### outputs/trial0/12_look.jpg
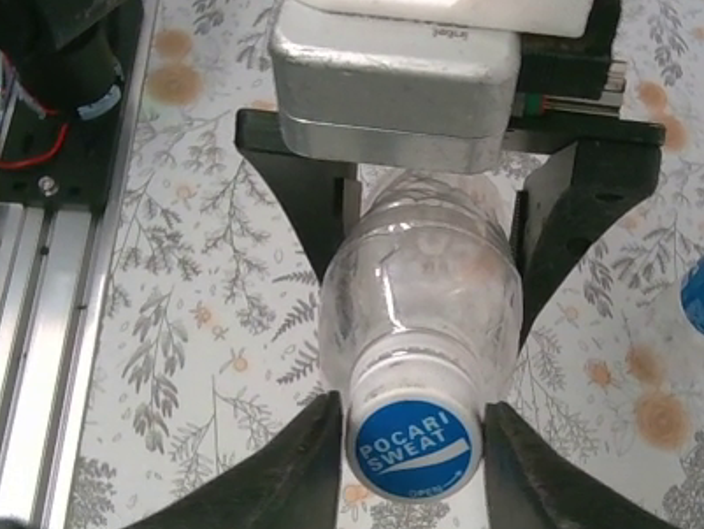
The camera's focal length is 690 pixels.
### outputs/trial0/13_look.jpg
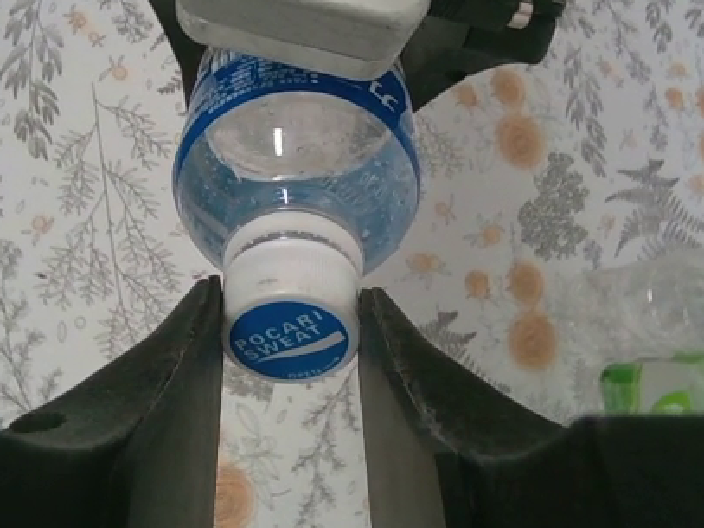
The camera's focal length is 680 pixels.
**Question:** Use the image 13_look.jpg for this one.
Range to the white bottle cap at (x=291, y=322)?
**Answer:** The camera is separated from the white bottle cap at (x=291, y=322) by 139 millimeters.

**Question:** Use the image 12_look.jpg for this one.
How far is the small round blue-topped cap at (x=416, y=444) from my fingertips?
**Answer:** The small round blue-topped cap at (x=416, y=444) is located 7 millimeters from the end effector's fingertips.

